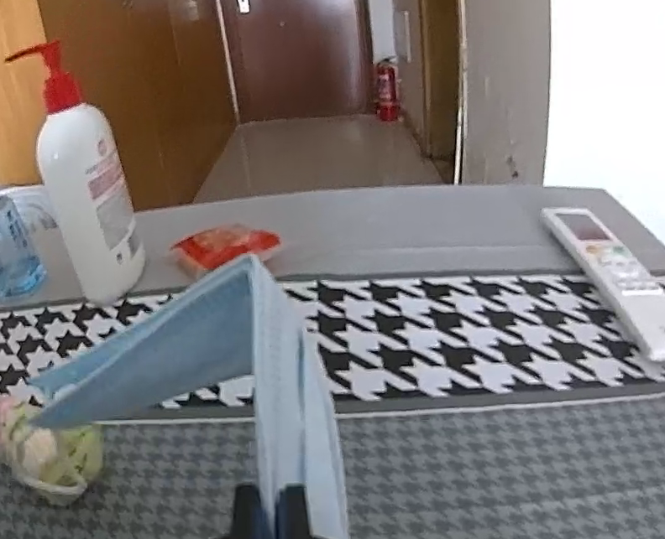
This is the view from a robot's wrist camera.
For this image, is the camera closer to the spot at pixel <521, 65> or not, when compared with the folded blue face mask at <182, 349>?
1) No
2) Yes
1
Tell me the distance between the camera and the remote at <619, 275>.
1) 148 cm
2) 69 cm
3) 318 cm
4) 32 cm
4
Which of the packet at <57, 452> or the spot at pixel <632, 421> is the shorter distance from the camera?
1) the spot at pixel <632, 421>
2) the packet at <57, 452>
2
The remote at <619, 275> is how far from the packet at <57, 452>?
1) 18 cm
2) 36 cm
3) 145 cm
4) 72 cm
2
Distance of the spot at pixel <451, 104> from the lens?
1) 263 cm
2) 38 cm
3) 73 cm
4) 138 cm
1
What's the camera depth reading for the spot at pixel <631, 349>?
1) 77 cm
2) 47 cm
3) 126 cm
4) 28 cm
4
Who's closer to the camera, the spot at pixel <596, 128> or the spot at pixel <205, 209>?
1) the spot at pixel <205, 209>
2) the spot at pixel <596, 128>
1
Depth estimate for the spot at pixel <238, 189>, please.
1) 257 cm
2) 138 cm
1
